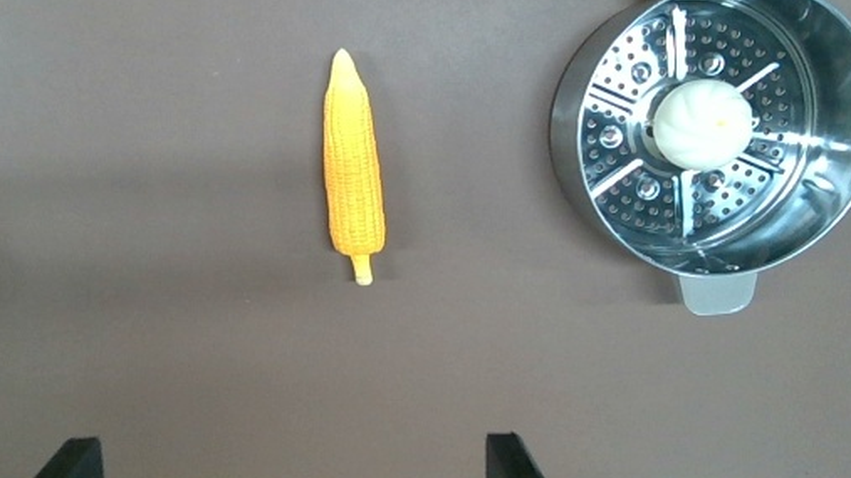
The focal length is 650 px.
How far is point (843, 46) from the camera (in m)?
0.51
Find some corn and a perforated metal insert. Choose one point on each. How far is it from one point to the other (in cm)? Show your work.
Corn: pixel (353, 165), depth ≈ 55.5 cm
Perforated metal insert: pixel (662, 205), depth ≈ 58.6 cm
Gap in the image plane ≈ 28.3 cm
Depth gap = 58.6 − 55.5 = 3.1 cm
Distance = √(gap in the image plane² + depth gap²) = √(28.3² + 3.1²) = 28.5 cm
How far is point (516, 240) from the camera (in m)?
0.60
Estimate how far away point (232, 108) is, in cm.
58.6
